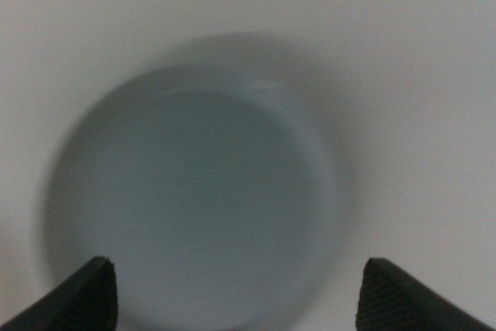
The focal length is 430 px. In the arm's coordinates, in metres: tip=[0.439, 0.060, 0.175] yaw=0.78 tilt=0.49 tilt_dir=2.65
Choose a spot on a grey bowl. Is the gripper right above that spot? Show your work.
Grey bowl: pixel (193, 197)
Where the gripper would land: (263, 248)
Error right in the picture ≈ -0.046 m
Error up in the picture ≈ 0.033 m
Picture right, in the arm's axes = (cos(yaw), sin(yaw)) = (cos(0.78), sin(0.78)) = (0.711, 0.703)
Picture up, in the arm's axes = (-sin(yaw), cos(yaw)) = (-0.703, 0.711)
Move = error right × picture right + error up × picture up = -0.046 × (0.711, 0.703) + 0.033 × (-0.703, 0.711) = (-0.056, -0.009) m
Goal = tip + move = (0.439, 0.060) + (-0.056, -0.009) = (0.383, 0.051) m
Length of the move = √((-0.056)² + (-0.009)²) = 0.057 m
Lined up (within 0.02 m)? 0.057 ≥ 0.02, so no
